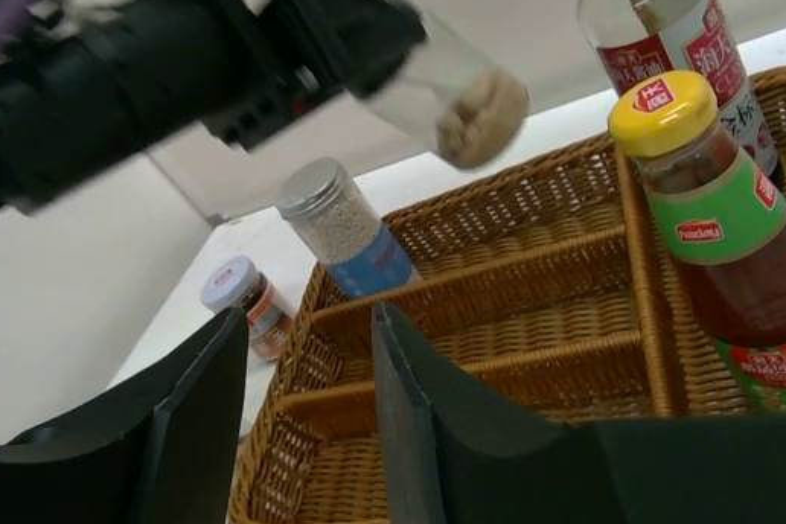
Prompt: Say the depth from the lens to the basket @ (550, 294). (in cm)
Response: ~41.3 centimeters

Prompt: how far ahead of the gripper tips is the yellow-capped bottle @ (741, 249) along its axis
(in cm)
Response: ~5.1 centimeters

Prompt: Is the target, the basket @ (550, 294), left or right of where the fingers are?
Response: Right

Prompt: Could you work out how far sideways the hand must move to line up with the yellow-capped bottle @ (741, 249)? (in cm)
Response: 15.2 centimeters to the right

